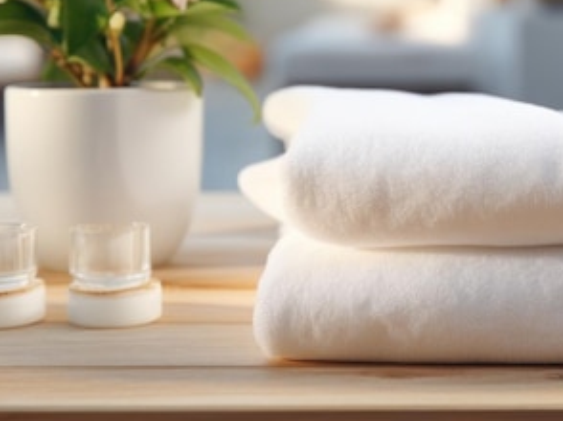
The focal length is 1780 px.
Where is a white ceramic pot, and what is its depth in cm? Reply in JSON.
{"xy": [104, 161], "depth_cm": 119.9}
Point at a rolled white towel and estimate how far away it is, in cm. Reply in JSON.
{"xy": [562, 173], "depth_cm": 98.0}
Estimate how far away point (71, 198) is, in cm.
120.3
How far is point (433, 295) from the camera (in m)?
0.98
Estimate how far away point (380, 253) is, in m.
1.01
